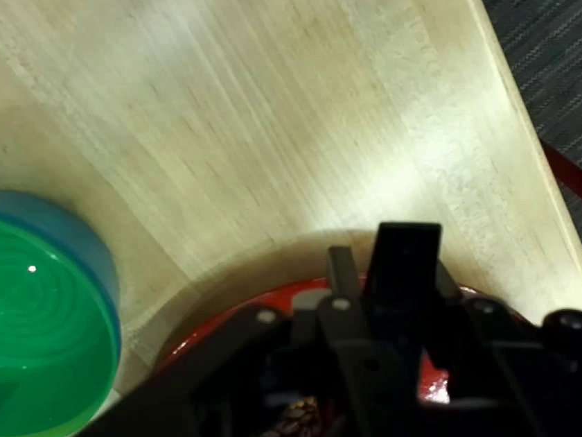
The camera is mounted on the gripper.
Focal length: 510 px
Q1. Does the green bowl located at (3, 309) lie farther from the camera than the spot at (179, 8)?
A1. Yes.

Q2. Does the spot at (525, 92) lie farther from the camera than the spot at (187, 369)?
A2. Yes.

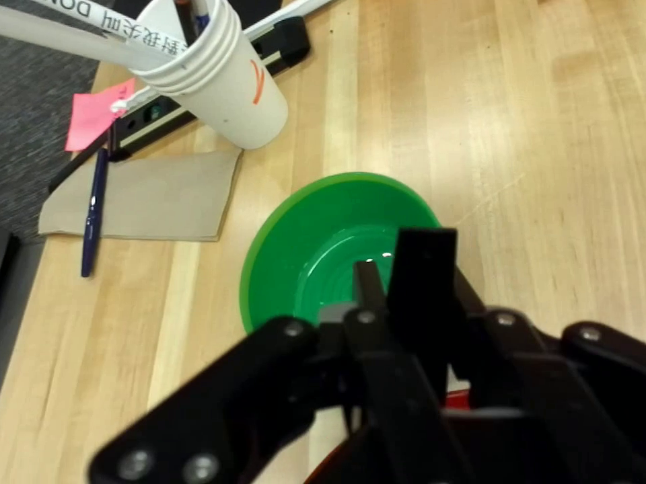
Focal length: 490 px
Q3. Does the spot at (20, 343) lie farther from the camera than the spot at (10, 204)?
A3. No.

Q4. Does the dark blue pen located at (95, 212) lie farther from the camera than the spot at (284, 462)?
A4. Yes.

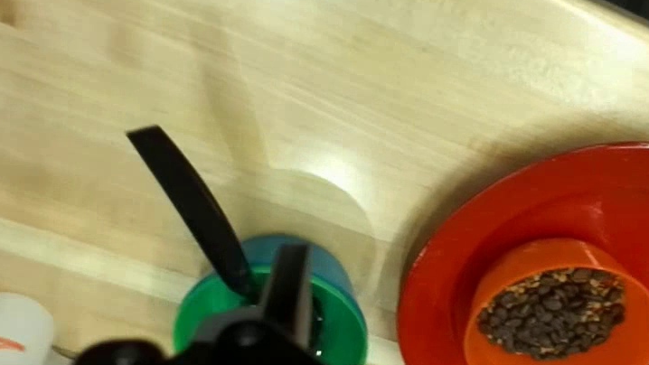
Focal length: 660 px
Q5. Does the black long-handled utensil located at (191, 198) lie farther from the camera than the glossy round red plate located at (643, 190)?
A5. No.

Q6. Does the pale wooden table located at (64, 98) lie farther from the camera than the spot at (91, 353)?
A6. Yes.

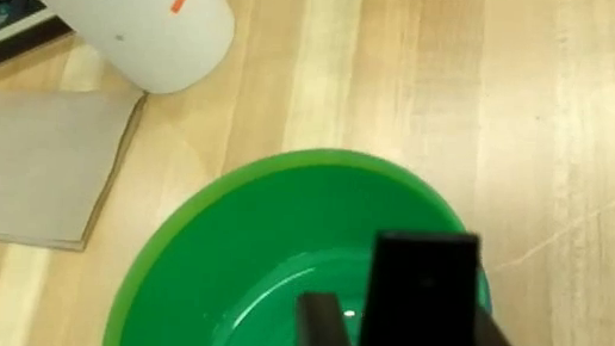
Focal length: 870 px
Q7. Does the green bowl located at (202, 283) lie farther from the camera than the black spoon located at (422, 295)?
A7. Yes.

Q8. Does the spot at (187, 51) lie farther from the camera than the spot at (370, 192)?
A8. Yes.

